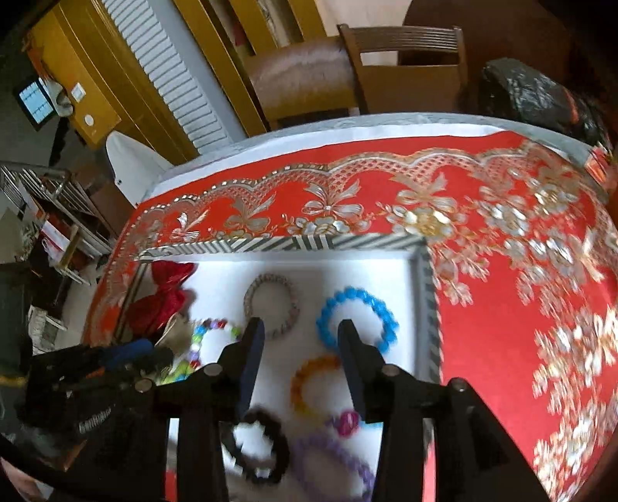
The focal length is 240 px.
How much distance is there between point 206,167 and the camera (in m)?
0.407

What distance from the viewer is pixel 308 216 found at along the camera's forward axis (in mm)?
260

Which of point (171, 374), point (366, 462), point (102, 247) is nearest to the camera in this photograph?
point (366, 462)

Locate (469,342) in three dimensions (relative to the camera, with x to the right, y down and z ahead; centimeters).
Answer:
(12.7, 6.9, 14.4)

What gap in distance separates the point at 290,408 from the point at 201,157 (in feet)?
1.601

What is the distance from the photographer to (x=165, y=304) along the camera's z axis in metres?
0.203

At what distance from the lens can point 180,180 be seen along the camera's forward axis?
0.416 metres

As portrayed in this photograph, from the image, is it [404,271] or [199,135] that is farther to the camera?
[199,135]

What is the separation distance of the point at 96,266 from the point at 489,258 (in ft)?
9.712

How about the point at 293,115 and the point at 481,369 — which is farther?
the point at 293,115

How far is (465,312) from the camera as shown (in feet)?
0.519

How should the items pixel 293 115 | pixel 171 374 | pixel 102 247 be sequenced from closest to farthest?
pixel 171 374
pixel 293 115
pixel 102 247

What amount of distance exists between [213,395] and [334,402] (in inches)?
4.60

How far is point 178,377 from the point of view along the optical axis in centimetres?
18.1

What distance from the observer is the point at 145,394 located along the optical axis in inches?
2.20

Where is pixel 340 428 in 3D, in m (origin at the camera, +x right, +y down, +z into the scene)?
(0.024, 0.127, 0.134)

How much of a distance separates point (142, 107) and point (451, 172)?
3.564ft

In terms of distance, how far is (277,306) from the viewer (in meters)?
0.204

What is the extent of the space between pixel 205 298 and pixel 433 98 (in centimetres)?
78.5

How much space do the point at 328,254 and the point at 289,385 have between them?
11.5cm

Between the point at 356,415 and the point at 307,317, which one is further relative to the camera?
the point at 307,317

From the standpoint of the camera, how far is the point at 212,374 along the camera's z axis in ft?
0.232

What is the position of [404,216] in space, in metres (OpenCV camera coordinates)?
(0.097, -0.035, 0.225)
